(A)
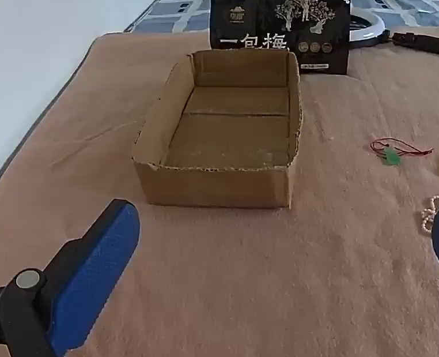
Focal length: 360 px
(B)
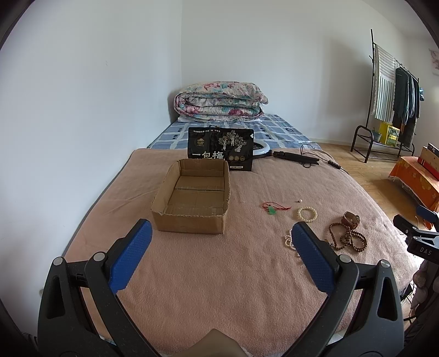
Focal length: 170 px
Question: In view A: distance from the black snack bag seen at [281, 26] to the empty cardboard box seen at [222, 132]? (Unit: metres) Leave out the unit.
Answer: 0.218

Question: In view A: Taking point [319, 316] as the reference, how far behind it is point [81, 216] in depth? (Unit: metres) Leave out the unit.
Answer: 0.110

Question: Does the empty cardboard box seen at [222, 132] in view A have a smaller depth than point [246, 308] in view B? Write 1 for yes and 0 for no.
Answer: 0

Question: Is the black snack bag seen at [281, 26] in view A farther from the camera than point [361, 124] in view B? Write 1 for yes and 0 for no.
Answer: 0

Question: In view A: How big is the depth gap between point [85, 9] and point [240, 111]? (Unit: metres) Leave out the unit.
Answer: 0.166

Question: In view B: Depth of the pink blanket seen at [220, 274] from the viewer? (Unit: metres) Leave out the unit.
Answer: 0.277

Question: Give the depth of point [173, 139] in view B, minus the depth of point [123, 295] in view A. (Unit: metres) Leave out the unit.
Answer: 0.630

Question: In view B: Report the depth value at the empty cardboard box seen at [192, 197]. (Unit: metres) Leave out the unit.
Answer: 0.469

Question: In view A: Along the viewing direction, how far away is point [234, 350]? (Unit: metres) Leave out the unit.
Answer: 0.273

